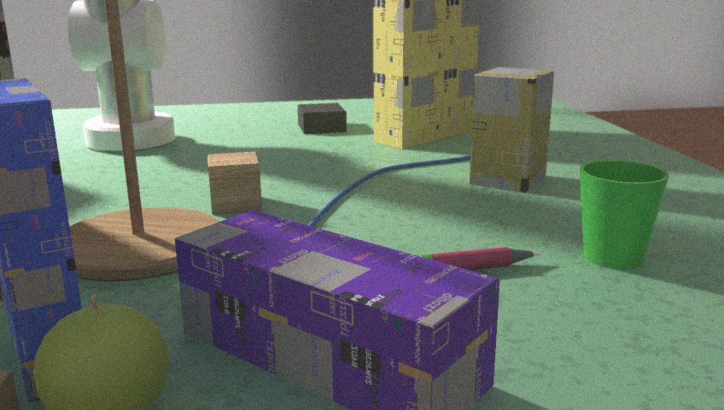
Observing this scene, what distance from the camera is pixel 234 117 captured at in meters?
1.194

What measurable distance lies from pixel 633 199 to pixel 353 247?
0.814 ft

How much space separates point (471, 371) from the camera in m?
0.394

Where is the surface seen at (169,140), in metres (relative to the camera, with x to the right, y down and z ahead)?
(-0.277, -0.093, 1.008)

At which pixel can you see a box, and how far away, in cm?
(510, 128), 77.0 cm

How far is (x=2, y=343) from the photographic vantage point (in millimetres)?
476

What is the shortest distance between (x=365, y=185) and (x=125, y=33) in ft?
1.298

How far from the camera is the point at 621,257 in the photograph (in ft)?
1.900

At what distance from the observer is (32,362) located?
40.4 centimetres

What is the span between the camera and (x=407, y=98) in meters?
0.958

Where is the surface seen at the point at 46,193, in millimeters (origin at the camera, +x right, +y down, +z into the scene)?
(-172, -6, 383)

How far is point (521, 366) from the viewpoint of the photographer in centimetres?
44.3

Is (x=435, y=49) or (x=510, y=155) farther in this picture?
(x=435, y=49)

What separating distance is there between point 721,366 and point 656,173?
0.197 meters

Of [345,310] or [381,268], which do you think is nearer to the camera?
[345,310]

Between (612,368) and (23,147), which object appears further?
(612,368)

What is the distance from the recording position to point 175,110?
1.256 m

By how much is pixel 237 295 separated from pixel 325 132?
65.6 centimetres
